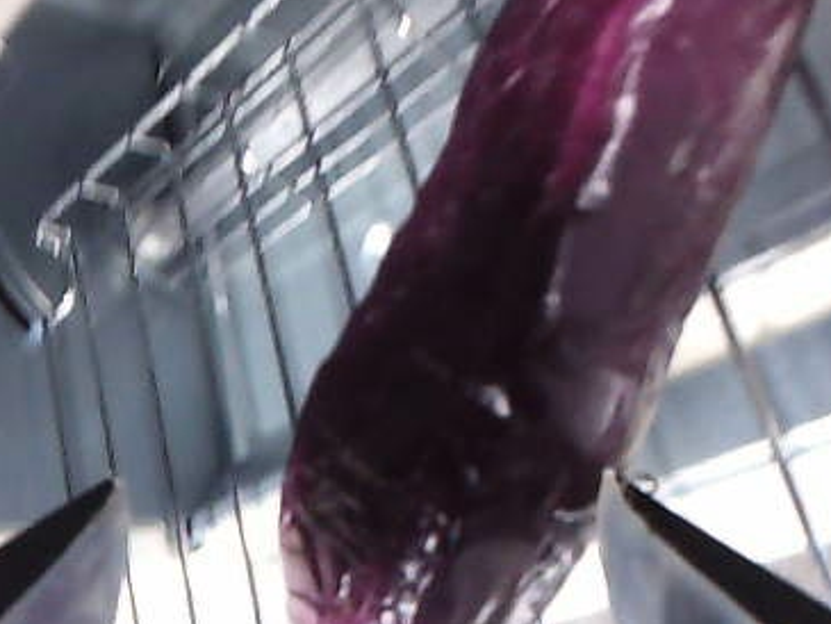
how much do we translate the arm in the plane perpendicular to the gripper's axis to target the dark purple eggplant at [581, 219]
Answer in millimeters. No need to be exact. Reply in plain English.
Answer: The move is 27 millimetres right and 35 millimetres up.
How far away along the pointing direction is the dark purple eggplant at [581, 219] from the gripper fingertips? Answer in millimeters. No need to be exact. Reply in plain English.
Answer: Still 11 millimetres.
